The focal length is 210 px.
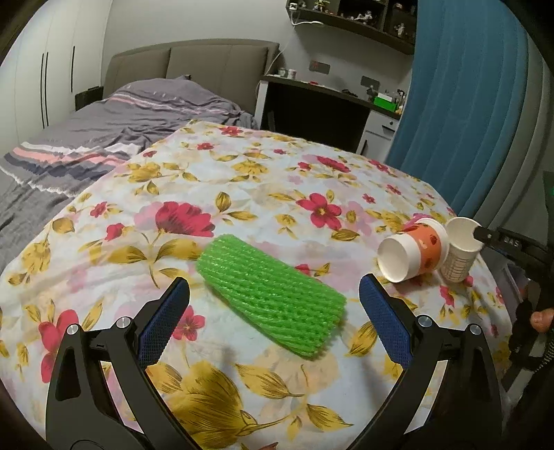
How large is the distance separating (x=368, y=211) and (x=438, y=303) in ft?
0.622

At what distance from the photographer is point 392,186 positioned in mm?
445

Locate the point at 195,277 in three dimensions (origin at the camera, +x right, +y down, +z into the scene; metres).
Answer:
(-0.073, 0.052, 0.180)

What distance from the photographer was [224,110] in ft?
3.869

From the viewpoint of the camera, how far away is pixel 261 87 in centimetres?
111.6

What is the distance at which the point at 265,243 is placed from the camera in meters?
0.231

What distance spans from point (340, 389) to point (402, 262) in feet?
0.474

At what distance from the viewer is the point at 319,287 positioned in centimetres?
16.7

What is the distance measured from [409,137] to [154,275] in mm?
1308

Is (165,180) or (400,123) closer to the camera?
(165,180)

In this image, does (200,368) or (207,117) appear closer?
(200,368)

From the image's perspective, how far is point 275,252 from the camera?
0.733 feet

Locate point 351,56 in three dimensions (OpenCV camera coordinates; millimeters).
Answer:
(648, -1386, 1290)

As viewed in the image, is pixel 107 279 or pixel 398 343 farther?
pixel 107 279

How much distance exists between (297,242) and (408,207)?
293mm

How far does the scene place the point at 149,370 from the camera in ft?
0.340

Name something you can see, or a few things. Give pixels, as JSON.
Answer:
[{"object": "green foam net sleeve", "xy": [273, 294]}]

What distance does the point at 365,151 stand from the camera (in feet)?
4.163
